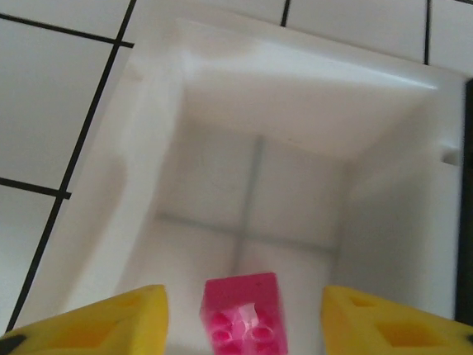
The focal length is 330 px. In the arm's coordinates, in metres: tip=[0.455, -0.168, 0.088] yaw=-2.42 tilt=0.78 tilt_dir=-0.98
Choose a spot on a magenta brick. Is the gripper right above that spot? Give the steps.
Magenta brick: pixel (241, 312)
Spot straight below the gripper: (231, 297)
Gap right in the picture ≈ 0.004 m
Gap up in the picture ≈ -0.006 m
Picture right, in the arm's axes = (cos(yaw), sin(yaw)) = (cos(-2.42), sin(-2.42)) = (-0.751, -0.661)
Picture up, in the arm's axes = (-sin(yaw), cos(yaw)) = (0.661, -0.751)
Move = gap right · picture right + gap up · picture up = 0.004 · (-0.751, -0.661) + (-0.006) · (0.661, -0.751) = (-0.007, 0.002) m
Target = tip + move = (0.455, -0.168) + (-0.007, 0.002) = (0.448, -0.166) m
Distance to move = √((-0.007)² + 0.002²) = 0.007 m
Lined up (within 0.02 m)? 0.007 < 0.02, so yes
